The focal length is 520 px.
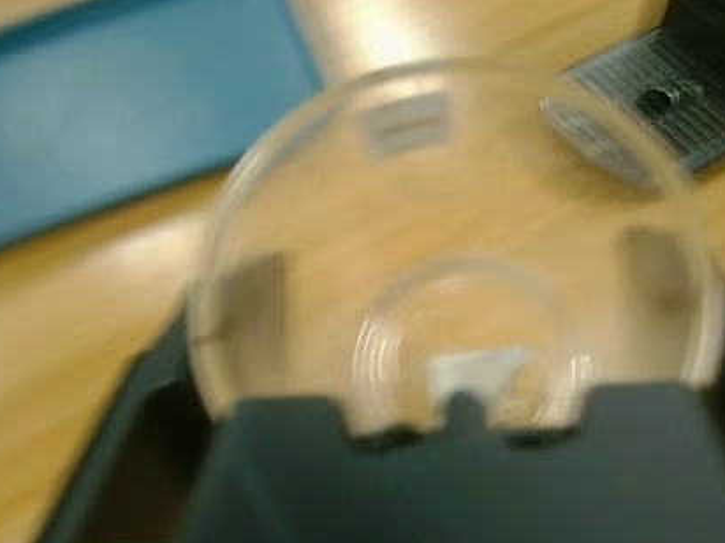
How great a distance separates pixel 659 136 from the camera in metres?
0.222

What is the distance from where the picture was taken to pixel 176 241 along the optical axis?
28.1 centimetres

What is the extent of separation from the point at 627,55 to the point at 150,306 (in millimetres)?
263

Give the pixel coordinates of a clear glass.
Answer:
[449,253]

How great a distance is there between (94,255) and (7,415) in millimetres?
81

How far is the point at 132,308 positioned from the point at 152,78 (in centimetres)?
15.1

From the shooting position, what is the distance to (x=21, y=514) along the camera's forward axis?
0.232 m

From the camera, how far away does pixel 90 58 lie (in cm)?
35.8

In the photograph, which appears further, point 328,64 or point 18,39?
point 18,39

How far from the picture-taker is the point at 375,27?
0.328 metres

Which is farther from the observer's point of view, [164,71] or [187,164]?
[164,71]

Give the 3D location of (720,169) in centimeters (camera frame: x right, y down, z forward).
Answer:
(17.5, -5.1, 23.4)

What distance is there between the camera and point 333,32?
0.332m

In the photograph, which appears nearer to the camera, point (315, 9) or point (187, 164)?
point (187, 164)

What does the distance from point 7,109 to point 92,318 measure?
0.542 ft

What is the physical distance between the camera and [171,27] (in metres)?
0.358

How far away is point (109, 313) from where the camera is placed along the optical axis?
10.59 inches

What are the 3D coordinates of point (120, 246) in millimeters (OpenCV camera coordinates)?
(-119, -12, 287)
